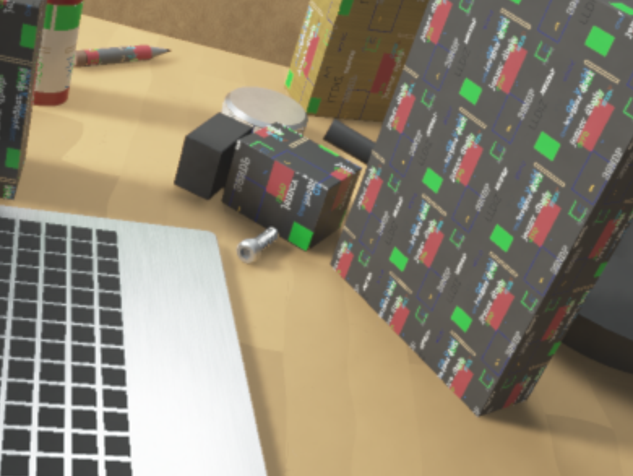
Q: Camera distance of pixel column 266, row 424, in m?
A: It's 0.596m away.
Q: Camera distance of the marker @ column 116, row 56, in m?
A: It's 0.958m away.
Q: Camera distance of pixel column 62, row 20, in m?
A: It's 0.809m away.
